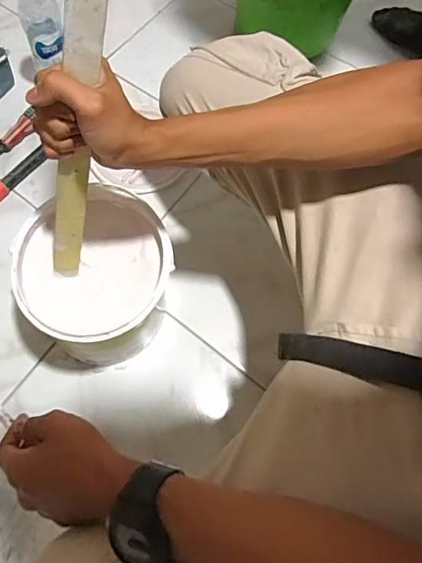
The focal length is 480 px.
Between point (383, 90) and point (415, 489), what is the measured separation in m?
0.29

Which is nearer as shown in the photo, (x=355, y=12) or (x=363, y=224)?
(x=363, y=224)

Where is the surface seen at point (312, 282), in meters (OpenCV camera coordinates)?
(0.091, -0.006, 0.471)

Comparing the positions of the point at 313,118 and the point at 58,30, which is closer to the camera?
the point at 313,118

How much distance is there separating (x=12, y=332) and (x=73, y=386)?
4.71 inches

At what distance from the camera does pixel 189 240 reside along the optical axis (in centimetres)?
76.0

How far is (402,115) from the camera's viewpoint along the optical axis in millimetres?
385

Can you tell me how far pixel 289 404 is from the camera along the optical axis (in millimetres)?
436

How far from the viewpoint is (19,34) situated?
2.760 ft

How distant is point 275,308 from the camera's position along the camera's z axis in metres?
0.74

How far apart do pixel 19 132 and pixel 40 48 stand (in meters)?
0.15

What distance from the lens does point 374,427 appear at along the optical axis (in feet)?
1.35

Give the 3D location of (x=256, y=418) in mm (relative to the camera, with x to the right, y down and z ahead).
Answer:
(34, 107, 450)

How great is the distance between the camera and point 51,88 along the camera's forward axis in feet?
1.08

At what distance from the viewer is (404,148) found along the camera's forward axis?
39.8cm

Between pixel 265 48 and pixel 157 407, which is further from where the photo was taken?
pixel 157 407

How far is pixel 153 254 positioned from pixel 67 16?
32.3 cm

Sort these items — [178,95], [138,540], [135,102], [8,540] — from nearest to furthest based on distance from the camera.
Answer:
1. [138,540]
2. [178,95]
3. [8,540]
4. [135,102]

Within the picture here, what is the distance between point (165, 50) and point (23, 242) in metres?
0.56

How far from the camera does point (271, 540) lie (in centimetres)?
35.6

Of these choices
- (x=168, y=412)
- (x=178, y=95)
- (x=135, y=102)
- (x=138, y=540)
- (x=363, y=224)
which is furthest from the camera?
(x=135, y=102)

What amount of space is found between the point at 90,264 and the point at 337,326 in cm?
29.4

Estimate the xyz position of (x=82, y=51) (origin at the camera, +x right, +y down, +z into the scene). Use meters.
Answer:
(-0.096, -0.173, 0.324)
